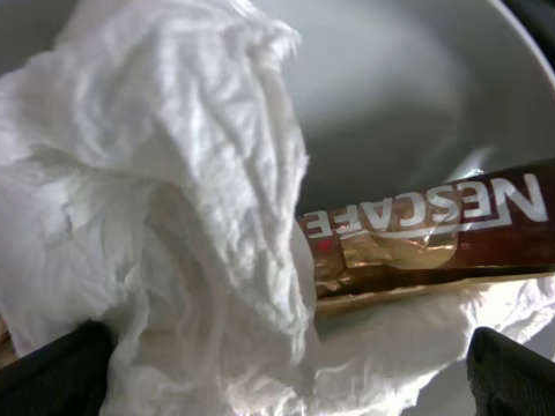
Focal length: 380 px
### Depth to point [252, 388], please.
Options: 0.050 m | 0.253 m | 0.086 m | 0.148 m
0.086 m

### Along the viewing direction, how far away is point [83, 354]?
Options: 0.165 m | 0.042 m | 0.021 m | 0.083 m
0.083 m

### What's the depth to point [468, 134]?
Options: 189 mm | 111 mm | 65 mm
111 mm

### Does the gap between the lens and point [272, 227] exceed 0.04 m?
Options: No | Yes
Yes

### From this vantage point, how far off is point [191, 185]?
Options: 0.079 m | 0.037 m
0.079 m

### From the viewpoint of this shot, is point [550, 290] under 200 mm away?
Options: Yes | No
Yes

